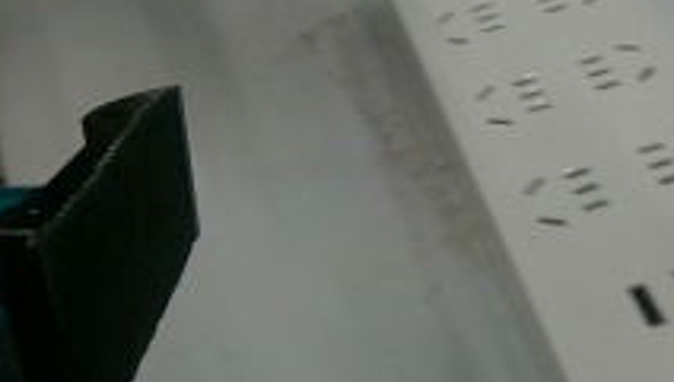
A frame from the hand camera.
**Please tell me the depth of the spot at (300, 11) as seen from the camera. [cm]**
32.6

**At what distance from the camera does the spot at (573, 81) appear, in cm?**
23.2

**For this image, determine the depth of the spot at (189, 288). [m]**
0.253

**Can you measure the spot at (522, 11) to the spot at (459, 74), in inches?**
1.6

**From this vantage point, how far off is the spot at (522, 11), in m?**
0.256

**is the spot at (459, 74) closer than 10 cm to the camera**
nope

